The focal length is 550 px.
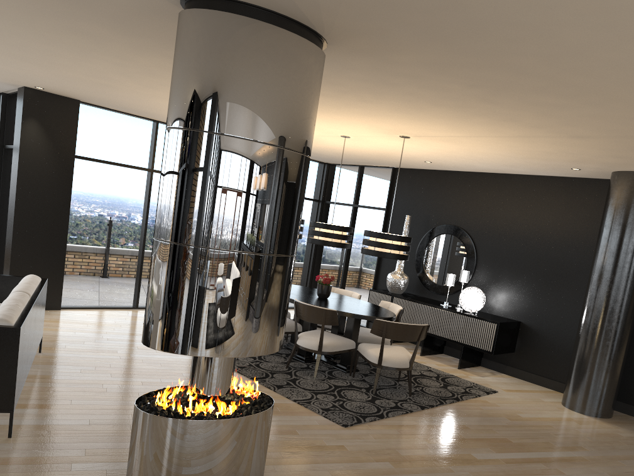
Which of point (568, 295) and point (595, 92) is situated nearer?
point (595, 92)

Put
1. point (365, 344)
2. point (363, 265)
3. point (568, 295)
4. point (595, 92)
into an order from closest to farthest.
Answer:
point (595, 92), point (365, 344), point (568, 295), point (363, 265)

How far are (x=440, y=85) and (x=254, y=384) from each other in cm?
236

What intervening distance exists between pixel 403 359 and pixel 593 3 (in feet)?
13.5

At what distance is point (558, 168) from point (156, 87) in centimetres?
460

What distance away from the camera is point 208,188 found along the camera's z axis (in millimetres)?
2927

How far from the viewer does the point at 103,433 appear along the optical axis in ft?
12.6

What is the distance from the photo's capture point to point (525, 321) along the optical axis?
7.43 metres

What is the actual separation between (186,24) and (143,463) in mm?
2358

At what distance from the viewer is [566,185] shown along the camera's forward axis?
7.24m

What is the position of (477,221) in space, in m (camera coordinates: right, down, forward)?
(2.33, -0.23, 8.10)

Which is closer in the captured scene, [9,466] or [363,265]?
[9,466]

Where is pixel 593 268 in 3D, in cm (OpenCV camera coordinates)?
(315, 35, 630)

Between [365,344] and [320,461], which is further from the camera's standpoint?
[365,344]

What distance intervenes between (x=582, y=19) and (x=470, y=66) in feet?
3.02

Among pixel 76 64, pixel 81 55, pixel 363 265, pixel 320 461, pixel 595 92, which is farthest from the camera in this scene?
pixel 363 265

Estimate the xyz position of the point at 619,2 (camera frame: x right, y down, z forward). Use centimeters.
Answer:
(119, -92, 227)

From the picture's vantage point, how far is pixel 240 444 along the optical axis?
3156 millimetres

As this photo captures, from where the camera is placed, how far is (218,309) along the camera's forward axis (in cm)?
299

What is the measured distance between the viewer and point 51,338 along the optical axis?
598 cm

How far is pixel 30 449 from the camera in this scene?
3.44 m

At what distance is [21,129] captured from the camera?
6838 mm

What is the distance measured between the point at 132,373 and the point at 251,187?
3.05 metres
